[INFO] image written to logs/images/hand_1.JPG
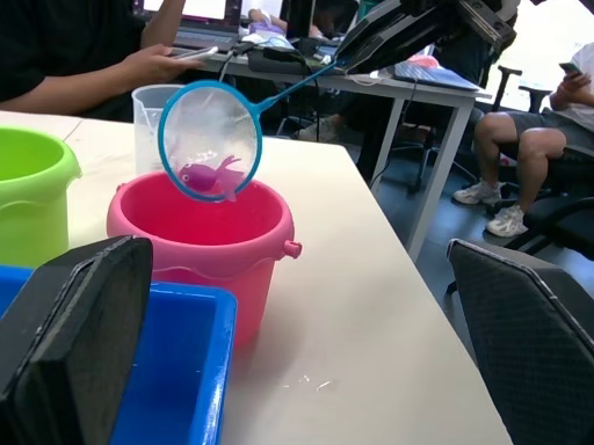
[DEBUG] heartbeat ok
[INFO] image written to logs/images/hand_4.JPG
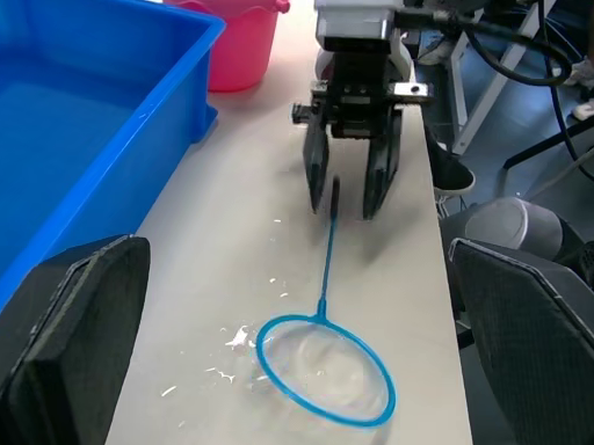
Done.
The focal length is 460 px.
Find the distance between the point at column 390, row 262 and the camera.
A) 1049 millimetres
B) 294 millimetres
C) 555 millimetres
B
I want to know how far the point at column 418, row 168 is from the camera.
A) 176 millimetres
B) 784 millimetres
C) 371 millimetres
C
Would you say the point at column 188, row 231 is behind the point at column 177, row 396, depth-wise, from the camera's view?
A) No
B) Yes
B
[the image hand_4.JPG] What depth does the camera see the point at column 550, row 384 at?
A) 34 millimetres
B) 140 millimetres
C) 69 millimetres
C
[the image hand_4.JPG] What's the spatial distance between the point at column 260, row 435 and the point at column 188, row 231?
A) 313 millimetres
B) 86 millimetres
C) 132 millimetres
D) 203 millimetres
C
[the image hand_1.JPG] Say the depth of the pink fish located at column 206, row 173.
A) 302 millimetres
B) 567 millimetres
A
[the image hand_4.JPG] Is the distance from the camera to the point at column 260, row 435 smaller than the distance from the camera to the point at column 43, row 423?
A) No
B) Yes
A
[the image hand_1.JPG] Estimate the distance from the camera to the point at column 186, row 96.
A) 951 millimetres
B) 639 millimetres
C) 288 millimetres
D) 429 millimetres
C
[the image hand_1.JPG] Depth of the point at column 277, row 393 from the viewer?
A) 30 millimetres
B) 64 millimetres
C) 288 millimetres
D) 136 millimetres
C
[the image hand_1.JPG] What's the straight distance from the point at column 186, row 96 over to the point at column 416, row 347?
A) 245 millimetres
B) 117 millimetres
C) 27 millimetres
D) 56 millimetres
A
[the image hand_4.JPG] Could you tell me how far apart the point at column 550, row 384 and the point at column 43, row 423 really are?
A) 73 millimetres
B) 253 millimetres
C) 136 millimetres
A
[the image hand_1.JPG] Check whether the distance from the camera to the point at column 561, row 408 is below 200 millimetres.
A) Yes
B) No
A
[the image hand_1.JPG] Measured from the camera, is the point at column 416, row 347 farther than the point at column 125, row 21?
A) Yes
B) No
B
